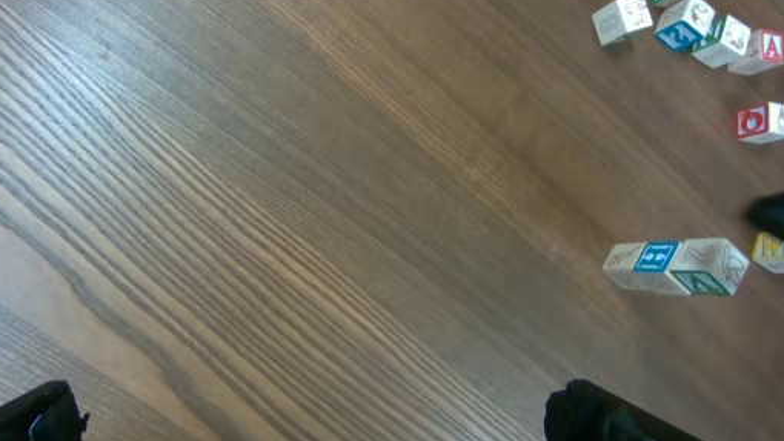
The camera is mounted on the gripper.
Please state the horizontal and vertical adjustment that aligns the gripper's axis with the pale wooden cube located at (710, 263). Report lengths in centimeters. right by 27.3 cm, down by 10.0 cm
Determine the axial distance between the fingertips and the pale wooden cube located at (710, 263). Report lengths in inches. 9.1 in
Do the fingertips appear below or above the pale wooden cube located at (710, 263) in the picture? below
